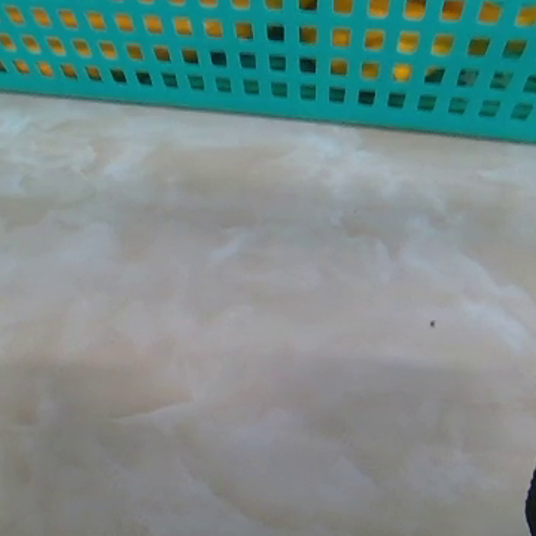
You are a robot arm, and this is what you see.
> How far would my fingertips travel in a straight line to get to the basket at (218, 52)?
roughly 166 mm
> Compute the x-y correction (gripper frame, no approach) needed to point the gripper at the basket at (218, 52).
left by 9 mm and up by 48 mm
